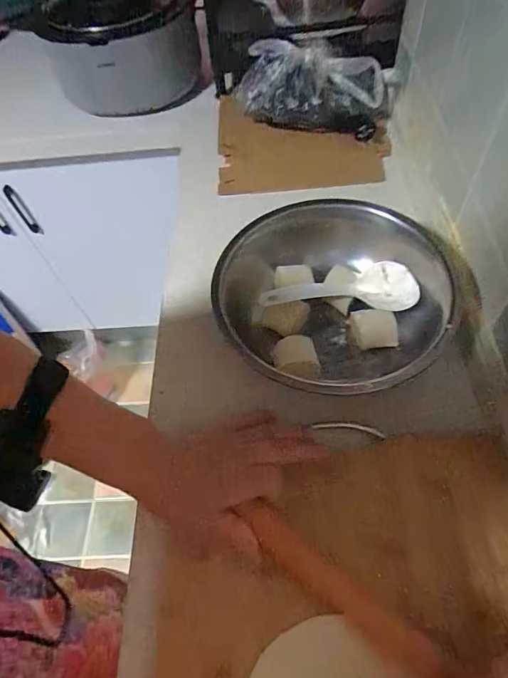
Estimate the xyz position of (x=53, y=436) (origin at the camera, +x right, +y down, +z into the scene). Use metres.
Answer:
(-0.152, 0.074, 0.323)

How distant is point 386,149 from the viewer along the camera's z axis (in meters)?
0.70

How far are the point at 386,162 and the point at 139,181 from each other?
0.53m

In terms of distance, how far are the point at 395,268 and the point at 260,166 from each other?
366 millimetres

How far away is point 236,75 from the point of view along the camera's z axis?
79.6 cm

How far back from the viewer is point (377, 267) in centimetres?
52.5

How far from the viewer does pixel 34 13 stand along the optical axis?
0.97 metres

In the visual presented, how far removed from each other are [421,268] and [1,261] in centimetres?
105.2

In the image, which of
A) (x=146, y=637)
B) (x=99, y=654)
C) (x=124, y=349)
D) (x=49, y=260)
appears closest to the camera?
(x=146, y=637)

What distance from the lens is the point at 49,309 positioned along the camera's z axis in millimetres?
1252

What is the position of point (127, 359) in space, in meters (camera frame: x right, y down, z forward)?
(-0.459, 0.073, 1.534)

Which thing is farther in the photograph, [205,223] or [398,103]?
[205,223]

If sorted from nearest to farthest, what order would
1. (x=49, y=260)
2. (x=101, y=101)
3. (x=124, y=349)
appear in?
(x=101, y=101) < (x=49, y=260) < (x=124, y=349)

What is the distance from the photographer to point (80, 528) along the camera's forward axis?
1200 millimetres

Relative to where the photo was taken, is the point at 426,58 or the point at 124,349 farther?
the point at 124,349

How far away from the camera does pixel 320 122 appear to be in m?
0.72

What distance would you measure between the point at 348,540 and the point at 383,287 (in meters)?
0.30

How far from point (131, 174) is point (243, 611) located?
32.83 inches

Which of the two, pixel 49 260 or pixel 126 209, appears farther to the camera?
pixel 49 260

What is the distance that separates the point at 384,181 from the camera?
2.181 ft

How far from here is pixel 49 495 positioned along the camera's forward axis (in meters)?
1.21

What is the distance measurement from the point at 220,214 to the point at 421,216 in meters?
0.55

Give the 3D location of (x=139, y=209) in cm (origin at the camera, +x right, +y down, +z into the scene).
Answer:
(-27.5, -30.9, 101.4)
